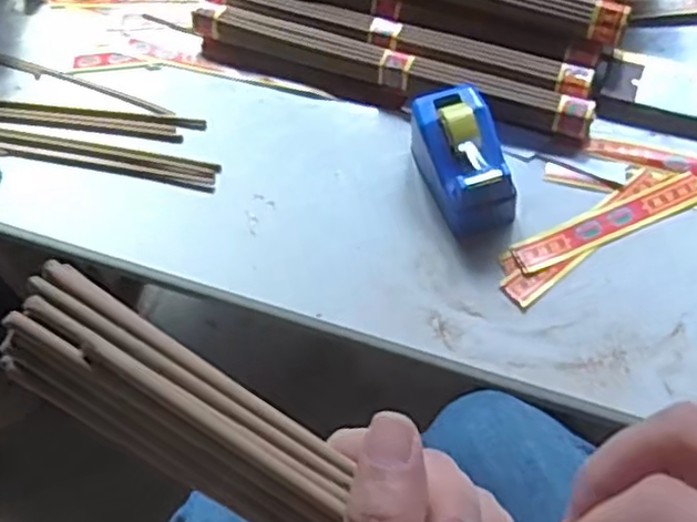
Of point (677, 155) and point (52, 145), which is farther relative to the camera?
point (52, 145)

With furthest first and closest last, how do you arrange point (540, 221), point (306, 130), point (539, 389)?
point (306, 130) > point (540, 221) > point (539, 389)

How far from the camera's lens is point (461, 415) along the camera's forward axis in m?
0.47

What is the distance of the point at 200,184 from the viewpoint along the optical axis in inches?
23.28

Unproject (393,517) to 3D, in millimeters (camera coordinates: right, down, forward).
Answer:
(12, 66, 199)

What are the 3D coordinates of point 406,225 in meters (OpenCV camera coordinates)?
(0.043, -0.026, 0.556)

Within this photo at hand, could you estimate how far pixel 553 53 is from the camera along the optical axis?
23.29 inches

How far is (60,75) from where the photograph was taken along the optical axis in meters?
0.67

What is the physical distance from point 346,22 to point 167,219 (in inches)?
8.88

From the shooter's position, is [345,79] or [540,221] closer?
[540,221]

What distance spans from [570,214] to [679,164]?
0.311 ft

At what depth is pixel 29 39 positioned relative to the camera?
696 mm

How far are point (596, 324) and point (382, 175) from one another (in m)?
0.20

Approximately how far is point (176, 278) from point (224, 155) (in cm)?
11.5

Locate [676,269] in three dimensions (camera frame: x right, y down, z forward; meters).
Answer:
(0.228, 0.006, 0.511)

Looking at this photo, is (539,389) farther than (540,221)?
No

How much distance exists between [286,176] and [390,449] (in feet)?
1.32

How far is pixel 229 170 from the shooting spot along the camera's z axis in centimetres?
59.6

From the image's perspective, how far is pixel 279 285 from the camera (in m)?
0.54

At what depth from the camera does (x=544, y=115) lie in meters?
0.56

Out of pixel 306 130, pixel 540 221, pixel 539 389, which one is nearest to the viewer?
pixel 539 389

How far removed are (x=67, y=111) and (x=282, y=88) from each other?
18.4 cm

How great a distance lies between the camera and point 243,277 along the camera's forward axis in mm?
543
